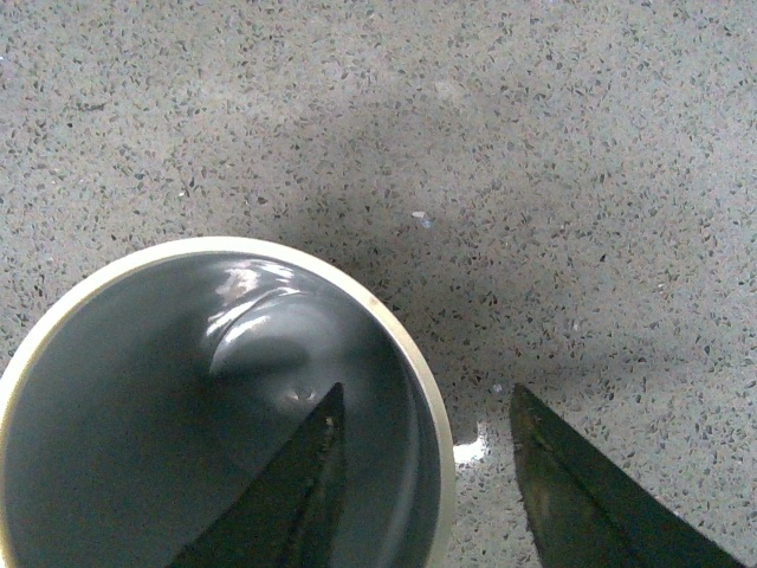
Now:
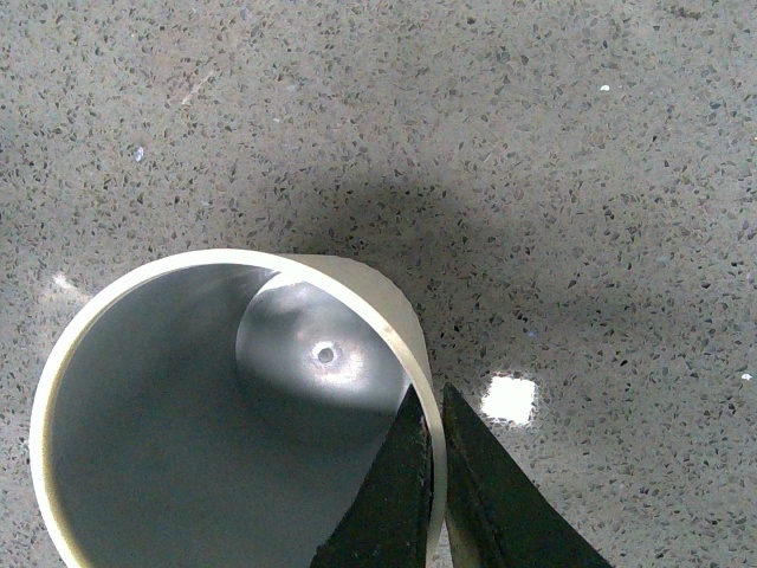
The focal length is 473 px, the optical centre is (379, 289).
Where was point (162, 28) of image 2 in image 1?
out of view
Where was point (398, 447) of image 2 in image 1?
on the gripper
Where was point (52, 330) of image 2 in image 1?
out of view
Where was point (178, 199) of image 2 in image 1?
out of view
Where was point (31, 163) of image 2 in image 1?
out of view
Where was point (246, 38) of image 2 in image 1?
out of view
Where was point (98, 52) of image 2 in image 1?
out of view
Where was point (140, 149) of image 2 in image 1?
out of view
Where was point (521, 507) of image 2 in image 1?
on the gripper
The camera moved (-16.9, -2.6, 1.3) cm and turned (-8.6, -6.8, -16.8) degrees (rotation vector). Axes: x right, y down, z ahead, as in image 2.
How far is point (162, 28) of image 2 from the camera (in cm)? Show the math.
Same point in image 1: out of view, so can't triangulate
Depth ≈ 18.3 cm
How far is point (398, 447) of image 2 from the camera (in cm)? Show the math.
Same point in image 1: it moves with the camera, so can't triangulate
Depth ≈ 7.7 cm
